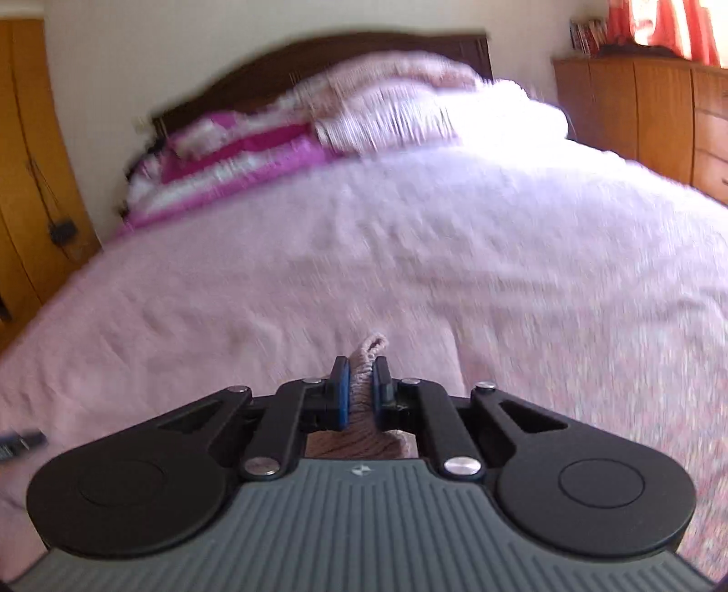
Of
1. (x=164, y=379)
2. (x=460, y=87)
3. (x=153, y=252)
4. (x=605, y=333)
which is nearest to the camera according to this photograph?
(x=605, y=333)

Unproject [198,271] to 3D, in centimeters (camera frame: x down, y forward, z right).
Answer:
(-2.4, 55.5, -29.4)

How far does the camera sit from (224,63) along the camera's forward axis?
1.61 metres

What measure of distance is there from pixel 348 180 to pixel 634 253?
697mm

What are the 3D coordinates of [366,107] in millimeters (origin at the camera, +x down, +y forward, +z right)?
(-592, 1026, 10)

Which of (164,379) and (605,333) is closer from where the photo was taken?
(605,333)

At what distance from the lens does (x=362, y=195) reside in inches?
28.11

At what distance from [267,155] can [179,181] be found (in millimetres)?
514

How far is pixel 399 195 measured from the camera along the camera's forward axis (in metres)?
0.66

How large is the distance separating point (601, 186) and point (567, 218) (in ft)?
0.64

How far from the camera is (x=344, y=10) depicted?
1.49 m

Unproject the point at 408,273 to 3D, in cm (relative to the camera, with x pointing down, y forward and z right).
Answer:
(-1.2, 37.5, 4.9)

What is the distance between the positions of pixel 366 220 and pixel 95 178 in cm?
247.8

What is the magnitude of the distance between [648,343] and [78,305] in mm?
1032

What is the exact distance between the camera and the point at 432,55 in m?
1.62

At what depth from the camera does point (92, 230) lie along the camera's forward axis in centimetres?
202.3

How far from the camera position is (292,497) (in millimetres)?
49

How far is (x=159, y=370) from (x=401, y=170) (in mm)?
732

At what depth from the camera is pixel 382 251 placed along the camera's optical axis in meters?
0.44

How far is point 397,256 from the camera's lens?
1.368 ft

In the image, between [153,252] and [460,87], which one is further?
[460,87]

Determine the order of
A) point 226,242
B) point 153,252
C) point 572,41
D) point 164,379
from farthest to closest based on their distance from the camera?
point 572,41 → point 153,252 → point 226,242 → point 164,379

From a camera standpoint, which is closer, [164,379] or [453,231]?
[164,379]
